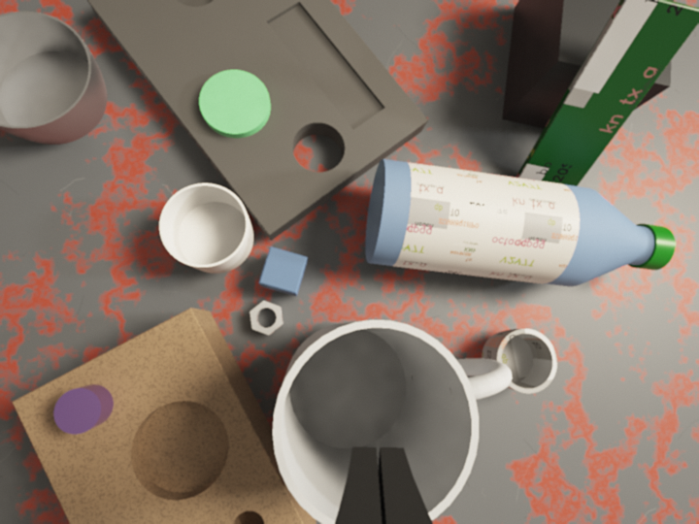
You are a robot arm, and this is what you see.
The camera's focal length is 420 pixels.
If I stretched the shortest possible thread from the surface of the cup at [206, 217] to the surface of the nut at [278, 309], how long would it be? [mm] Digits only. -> 30
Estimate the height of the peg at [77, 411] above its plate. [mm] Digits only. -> 14
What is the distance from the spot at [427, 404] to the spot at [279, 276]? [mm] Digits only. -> 115
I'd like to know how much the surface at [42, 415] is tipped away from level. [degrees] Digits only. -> 0
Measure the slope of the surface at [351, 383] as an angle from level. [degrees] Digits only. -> 0
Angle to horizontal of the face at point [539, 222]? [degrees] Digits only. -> 6
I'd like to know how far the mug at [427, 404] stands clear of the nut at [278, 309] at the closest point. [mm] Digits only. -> 18
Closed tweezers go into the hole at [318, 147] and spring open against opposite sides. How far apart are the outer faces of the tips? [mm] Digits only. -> 35
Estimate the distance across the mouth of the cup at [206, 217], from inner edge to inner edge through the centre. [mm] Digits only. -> 48
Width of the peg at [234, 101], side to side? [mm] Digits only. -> 45
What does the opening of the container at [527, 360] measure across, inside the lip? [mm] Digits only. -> 35
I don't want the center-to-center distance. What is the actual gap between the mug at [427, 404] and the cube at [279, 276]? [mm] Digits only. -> 27
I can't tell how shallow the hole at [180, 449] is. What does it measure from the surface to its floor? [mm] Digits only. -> 10
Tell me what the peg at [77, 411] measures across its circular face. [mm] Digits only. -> 21
